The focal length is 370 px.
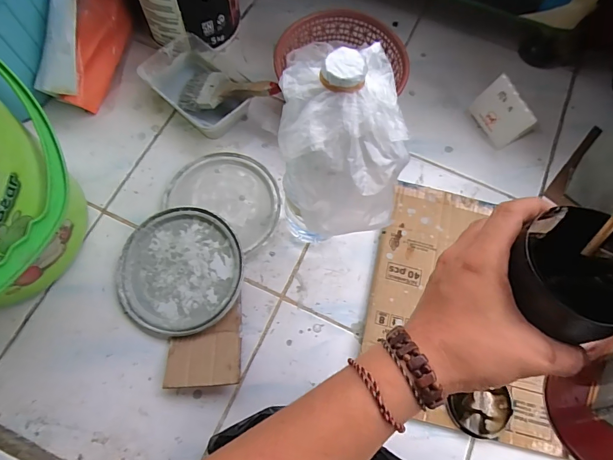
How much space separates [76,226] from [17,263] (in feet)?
0.403

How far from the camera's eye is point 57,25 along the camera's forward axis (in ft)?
1.793

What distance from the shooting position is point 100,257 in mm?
535

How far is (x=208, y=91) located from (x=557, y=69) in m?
0.638

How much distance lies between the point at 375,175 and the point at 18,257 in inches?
15.61

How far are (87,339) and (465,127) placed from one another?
2.238ft

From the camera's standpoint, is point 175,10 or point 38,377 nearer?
point 38,377

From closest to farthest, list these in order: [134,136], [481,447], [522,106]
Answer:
[481,447], [522,106], [134,136]

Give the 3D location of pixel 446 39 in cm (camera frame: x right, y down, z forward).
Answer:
(26.8, -36.5, 71.4)

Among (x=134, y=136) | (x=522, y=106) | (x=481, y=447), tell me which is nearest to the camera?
(x=481, y=447)

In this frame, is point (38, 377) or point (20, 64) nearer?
point (38, 377)

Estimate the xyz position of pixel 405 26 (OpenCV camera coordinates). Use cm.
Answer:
(19.2, -39.7, 72.5)

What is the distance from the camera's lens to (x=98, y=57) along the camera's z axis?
1.993ft

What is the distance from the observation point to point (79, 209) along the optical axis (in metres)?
0.525

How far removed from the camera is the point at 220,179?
23.17 inches

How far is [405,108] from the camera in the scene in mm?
658

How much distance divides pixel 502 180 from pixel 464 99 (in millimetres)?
168

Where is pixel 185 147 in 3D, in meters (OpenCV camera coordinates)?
(-0.201, -0.137, 0.609)

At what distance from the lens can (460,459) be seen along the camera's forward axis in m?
0.475

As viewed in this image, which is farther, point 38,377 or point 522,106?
point 522,106

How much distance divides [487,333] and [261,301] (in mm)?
360

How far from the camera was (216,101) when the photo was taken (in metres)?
0.604

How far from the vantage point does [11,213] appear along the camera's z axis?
15.49 inches
